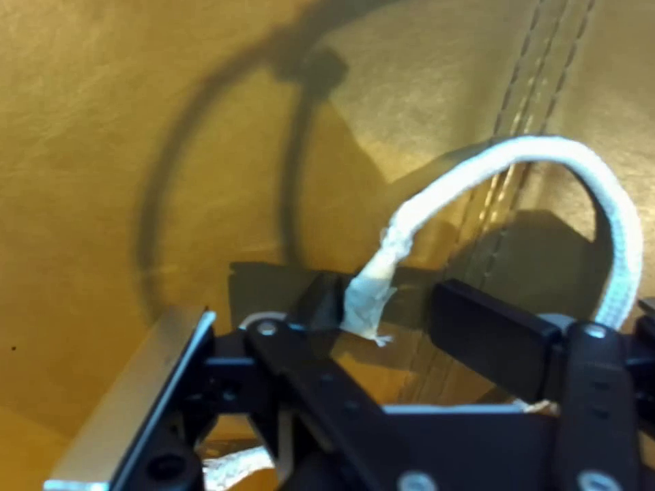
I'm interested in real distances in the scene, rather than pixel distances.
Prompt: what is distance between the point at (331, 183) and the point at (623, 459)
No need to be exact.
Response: approx. 93mm

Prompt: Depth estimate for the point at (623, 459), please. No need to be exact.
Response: approx. 76mm

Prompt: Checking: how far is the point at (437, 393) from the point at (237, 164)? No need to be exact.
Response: approx. 95mm

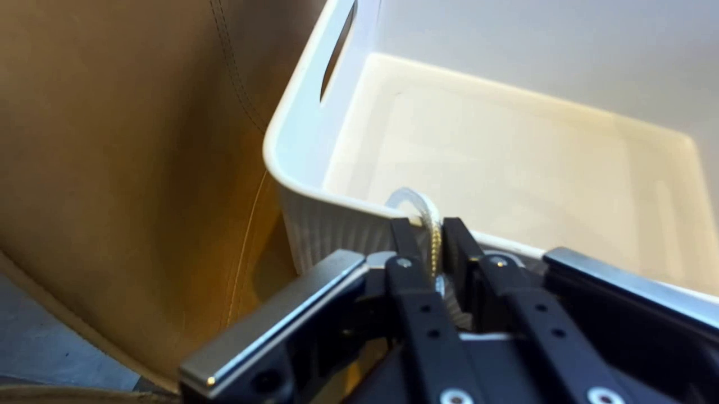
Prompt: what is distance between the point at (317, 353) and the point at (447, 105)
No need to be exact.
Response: approx. 378mm

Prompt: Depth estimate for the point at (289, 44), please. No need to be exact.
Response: approx. 335mm

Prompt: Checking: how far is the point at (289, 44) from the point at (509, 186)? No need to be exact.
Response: approx. 238mm

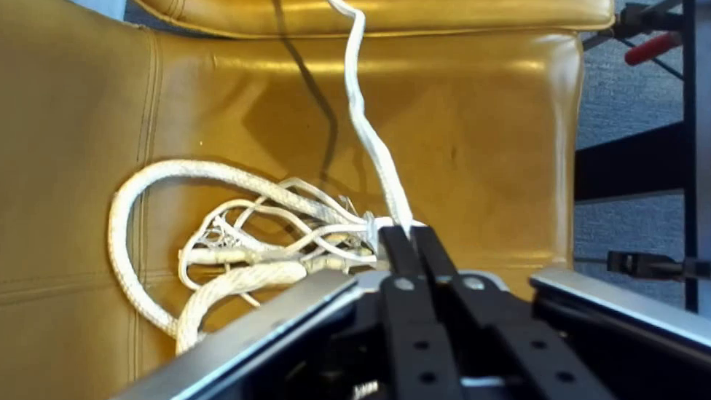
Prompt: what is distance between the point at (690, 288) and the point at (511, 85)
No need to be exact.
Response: approx. 256mm

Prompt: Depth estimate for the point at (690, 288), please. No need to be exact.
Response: approx. 530mm

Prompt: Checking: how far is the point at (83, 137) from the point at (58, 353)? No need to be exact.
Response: approx. 154mm

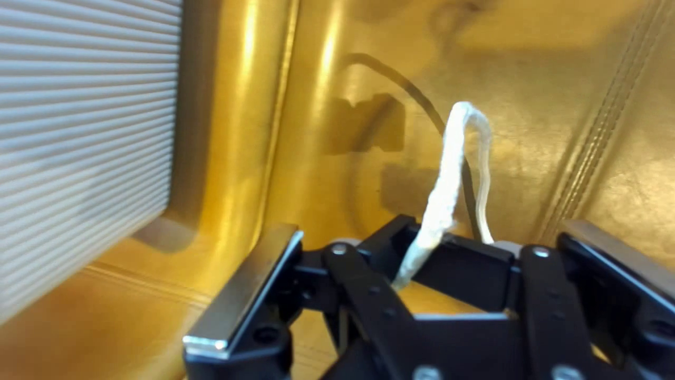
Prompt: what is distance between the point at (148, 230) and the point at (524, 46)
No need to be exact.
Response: approx. 307mm

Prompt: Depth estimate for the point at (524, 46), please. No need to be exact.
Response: approx. 252mm

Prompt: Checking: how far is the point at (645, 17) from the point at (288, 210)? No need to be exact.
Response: approx. 266mm

